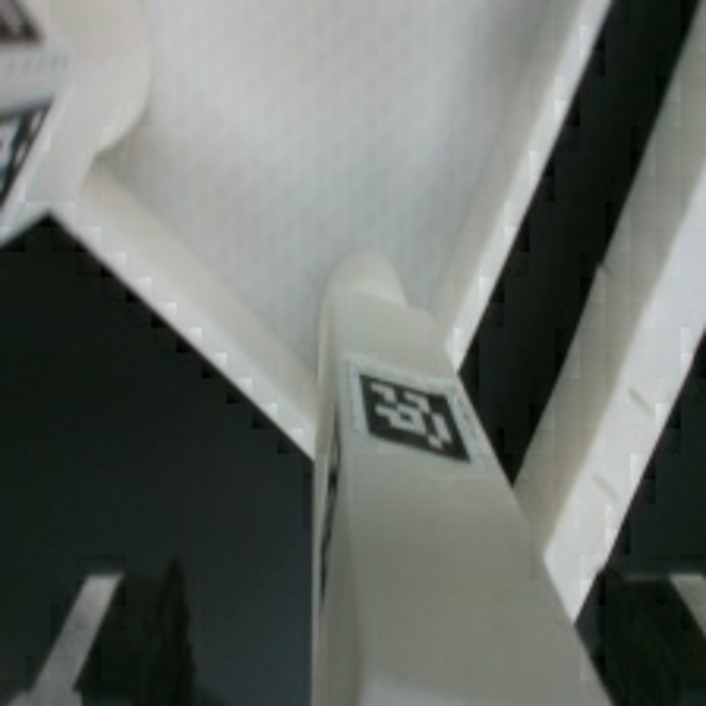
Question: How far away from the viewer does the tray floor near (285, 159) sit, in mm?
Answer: 173 millimetres

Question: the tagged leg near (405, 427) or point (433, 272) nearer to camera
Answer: the tagged leg near (405, 427)

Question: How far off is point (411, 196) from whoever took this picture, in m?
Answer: 0.178 metres

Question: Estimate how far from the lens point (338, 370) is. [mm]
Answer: 105 millimetres

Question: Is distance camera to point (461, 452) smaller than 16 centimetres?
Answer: yes

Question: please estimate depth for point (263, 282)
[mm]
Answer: 180 millimetres

